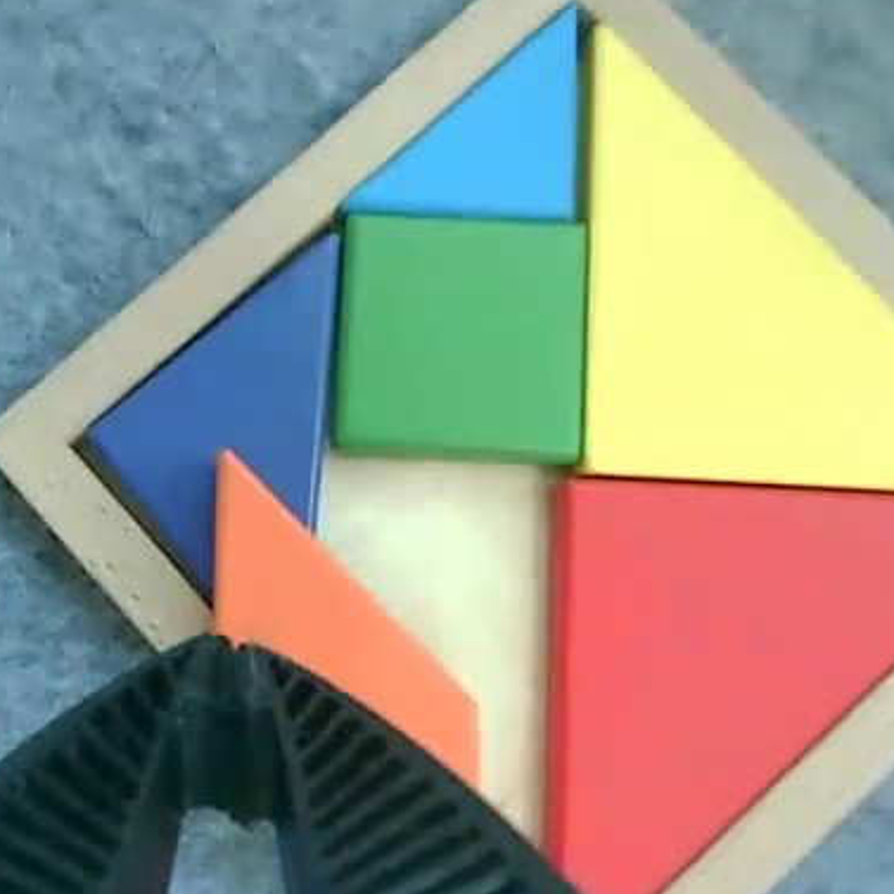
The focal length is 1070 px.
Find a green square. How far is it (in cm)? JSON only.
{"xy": [458, 359], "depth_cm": 15.5}
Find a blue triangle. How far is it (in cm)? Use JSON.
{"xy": [250, 387], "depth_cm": 15.5}
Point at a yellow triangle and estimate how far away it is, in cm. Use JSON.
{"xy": [750, 359], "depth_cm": 15.5}
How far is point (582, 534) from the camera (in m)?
0.151
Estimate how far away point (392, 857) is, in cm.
9.2
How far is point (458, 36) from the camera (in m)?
0.162
